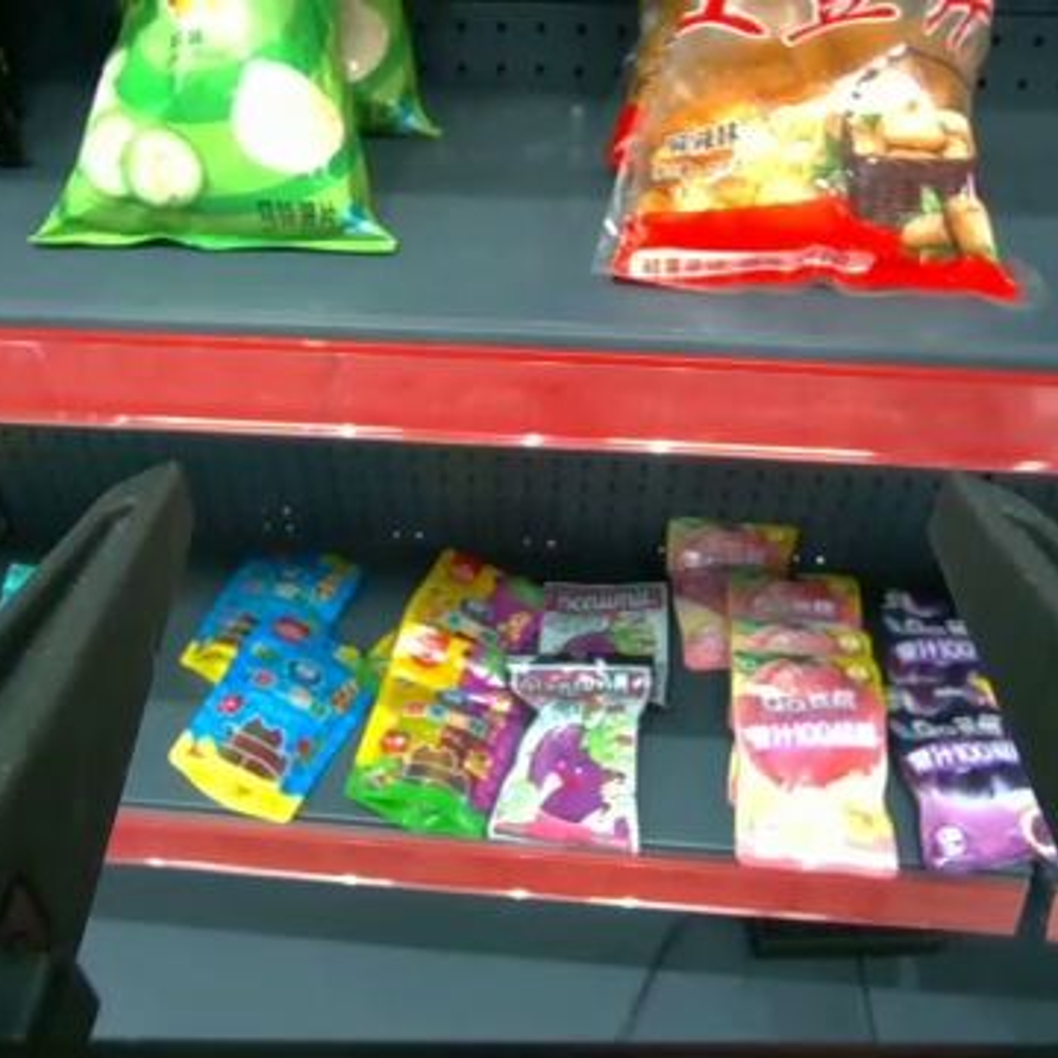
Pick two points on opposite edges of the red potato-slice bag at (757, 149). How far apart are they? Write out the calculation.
Real size ≈ 14.8 cm
Edge pixels: (627, 149), (977, 149)
Size in the image = 977 - 627 = 350 px
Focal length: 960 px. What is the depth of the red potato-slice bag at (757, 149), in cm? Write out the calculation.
Distance from the camera = focal length * real size / size in the image = 960 * 14.8 / 350 = 40.6 cm
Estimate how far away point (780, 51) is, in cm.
42.0
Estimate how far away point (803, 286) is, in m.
0.424
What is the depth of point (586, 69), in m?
0.589
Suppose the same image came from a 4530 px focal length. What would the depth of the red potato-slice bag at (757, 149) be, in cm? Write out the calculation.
Distance from the camera = focal length * real size / size in the image = 4530 * 14.8 / 350 = 191.6 cm
